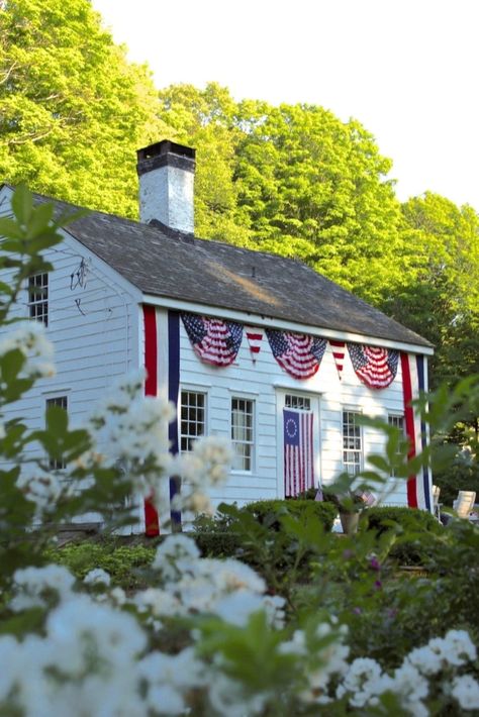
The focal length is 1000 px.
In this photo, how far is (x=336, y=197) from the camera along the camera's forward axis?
4016cm

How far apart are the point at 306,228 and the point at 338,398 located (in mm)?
22023

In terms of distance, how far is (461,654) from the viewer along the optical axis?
210 cm

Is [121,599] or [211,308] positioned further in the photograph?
[211,308]

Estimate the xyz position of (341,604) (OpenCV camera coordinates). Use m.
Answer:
(0.32, 0.77, 3.13)

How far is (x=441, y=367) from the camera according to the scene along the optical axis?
31.0 meters

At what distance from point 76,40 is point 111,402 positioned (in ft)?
96.1

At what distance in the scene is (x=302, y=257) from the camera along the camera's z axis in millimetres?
38375

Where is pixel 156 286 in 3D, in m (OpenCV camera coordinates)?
(-1.29, -1.12, 15.48)

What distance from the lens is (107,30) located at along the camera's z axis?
34562mm

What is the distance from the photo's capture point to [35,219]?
2.19 meters

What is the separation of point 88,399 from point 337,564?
13.4 m

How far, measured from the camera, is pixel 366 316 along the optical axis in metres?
20.8

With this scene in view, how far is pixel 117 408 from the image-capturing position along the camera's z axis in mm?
2000

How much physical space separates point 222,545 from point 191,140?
101 feet

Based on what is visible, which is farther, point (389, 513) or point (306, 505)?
point (389, 513)

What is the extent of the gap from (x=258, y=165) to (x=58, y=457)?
132 ft

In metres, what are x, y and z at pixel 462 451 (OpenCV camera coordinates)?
(0.77, 0.32, 3.44)

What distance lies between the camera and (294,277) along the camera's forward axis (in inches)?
859

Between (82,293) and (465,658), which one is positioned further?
(82,293)

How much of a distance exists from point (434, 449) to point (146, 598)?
2.82 feet

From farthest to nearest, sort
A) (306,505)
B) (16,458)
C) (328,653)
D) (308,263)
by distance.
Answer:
(308,263), (306,505), (16,458), (328,653)

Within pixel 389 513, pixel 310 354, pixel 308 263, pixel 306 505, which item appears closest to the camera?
pixel 306 505
